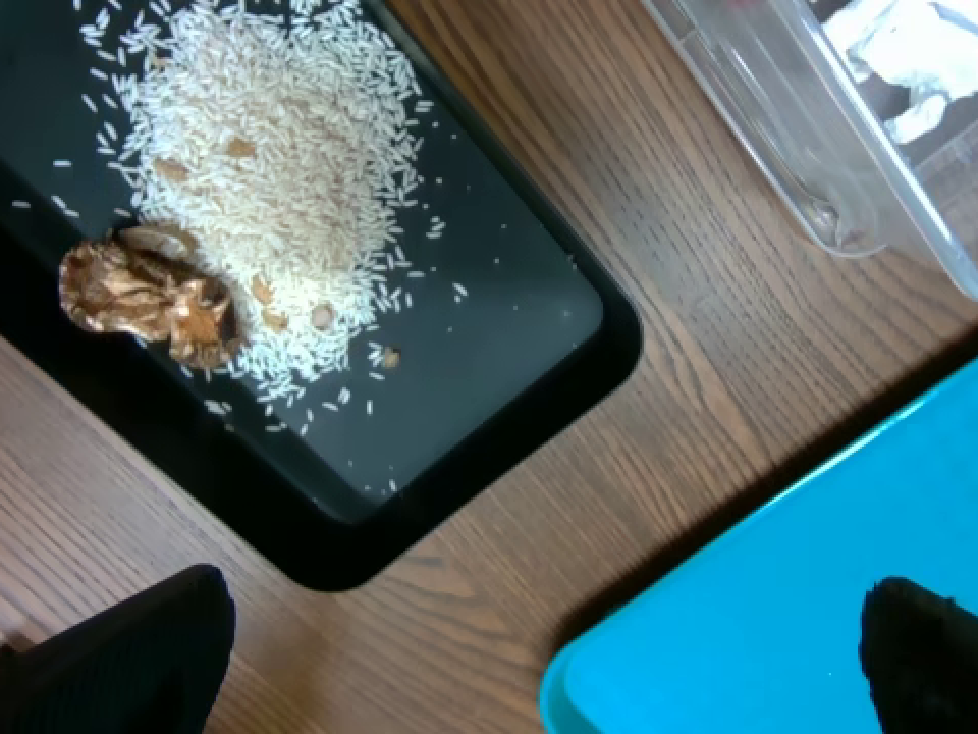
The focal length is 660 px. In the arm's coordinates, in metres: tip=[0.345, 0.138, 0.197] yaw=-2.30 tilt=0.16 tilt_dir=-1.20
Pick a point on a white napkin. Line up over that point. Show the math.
White napkin: at (944, 47)
Where the gripper would land: (517, 302)
Error right in the picture ≈ 0.148 m
Error up in the picture ≈ 0.099 m
Picture right, in the arm's axes = (cos(yaw), sin(yaw)) = (cos(-2.30), sin(-2.30)) = (-0.666, -0.746)
Picture up, in the arm's axes = (-sin(yaw), cos(yaw)) = (0.746, -0.666)
Move = error right · picture right + error up · picture up = 0.148 · (-0.666, -0.746) + 0.099 · (0.746, -0.666) = (-0.025, -0.176) m
New position = tip + move = (0.345, 0.138) + (-0.025, -0.176) = (0.320, -0.038) m
Length of the move = √((-0.025)² + (-0.176)²) = 0.178 m
Lined up to begin with (within 0.02 m)? 0.178 ≥ 0.02, so no
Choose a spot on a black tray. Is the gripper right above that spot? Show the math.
Black tray: at (518, 355)
Where the gripper would land: (517, 302)
Error right in the picture ≈ 0.001 m
Error up in the picture ≈ -0.023 m
Picture right, in the arm's axes = (cos(yaw), sin(yaw)) = (cos(-2.30), sin(-2.30)) = (-0.666, -0.746)
Picture up, in the arm's axes = (-sin(yaw), cos(yaw)) = (0.746, -0.666)
Move = error right · picture right + error up · picture up = 0.001 · (-0.666, -0.746) + (-0.023) · (0.746, -0.666) = (-0.018, 0.015) m
New position = tip + move = (0.345, 0.138) + (-0.018, 0.015) = (0.327, 0.153) m
Length of the move = √((-0.018)² + 0.015²) = 0.023 m
Lined up (within 0.02 m)? 0.023 ≥ 0.02, so no
